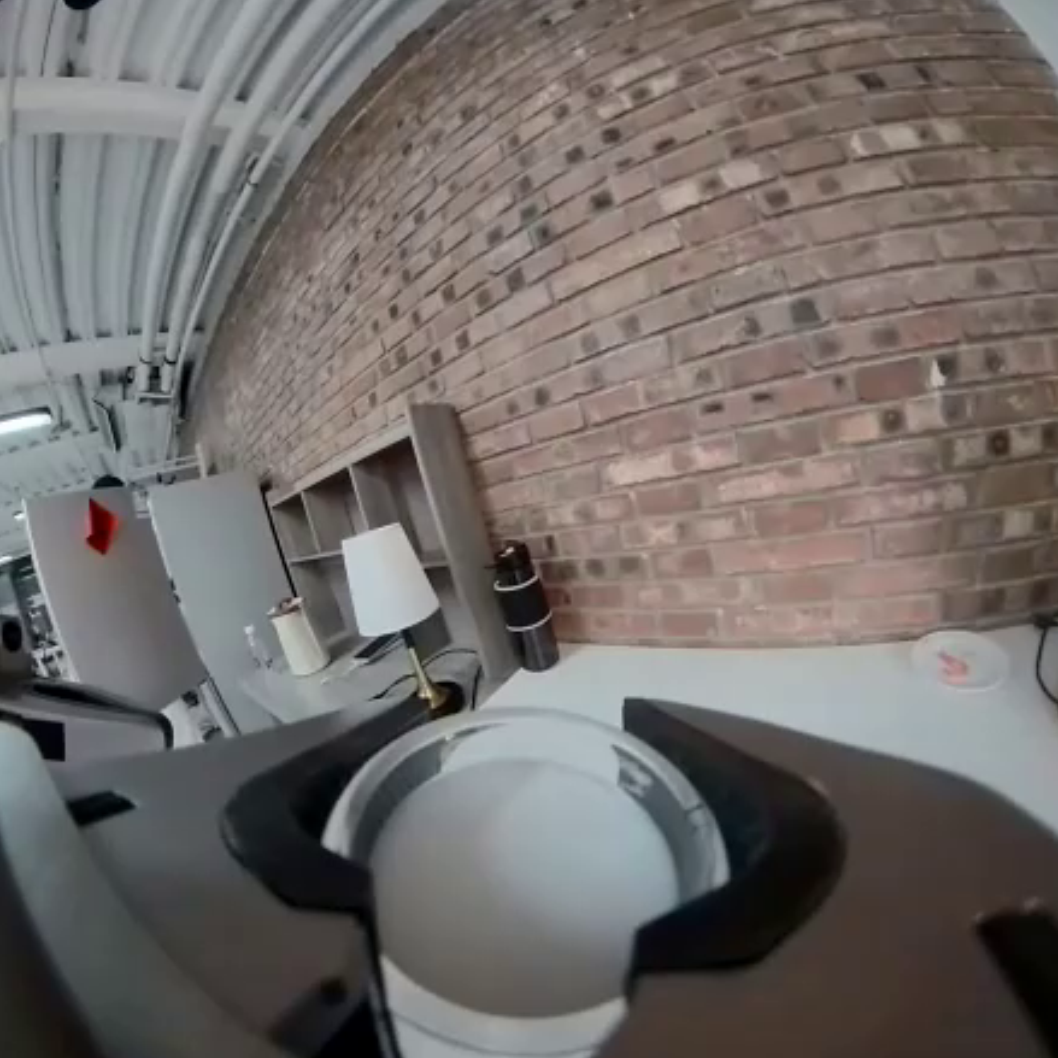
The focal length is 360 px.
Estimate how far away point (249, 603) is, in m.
1.411
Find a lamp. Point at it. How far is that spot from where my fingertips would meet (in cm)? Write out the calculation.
Where the fingertips would meet: pixel (494, 699), depth ≈ 10.7 cm
Lamp: pixel (394, 596), depth ≈ 60.2 cm
Forward = object depth − fingertip depth = 60.2 − 10.7 = 49.5 cm
Right of the fingertips ≈ -20.4 cm
Down from the fingertips ≈ 6.4 cm
Distance = √(forward² + right² + down²) = √(49.5² + (-20.4)² + 6.4²) = 53.9 cm
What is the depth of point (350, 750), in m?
0.070
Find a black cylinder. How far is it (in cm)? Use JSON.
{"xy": [521, 596], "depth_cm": 67.5}
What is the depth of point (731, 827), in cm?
6.0
